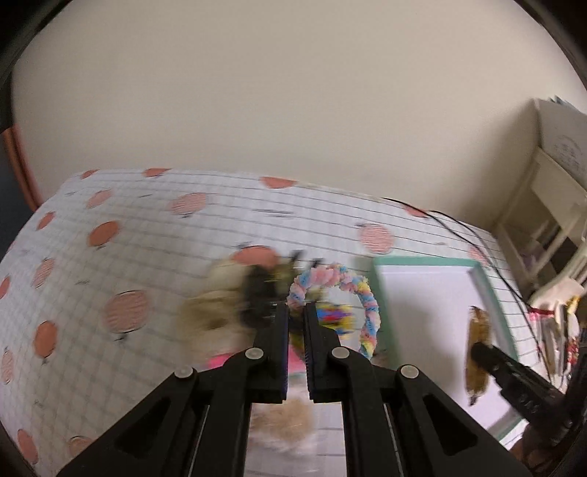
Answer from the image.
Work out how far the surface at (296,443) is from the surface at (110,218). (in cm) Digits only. 45.1
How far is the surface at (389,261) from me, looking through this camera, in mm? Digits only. 282
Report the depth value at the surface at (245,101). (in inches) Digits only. 15.0
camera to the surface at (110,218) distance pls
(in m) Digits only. 0.320
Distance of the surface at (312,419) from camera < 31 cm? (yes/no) Yes.
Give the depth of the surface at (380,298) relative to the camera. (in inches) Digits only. 9.7
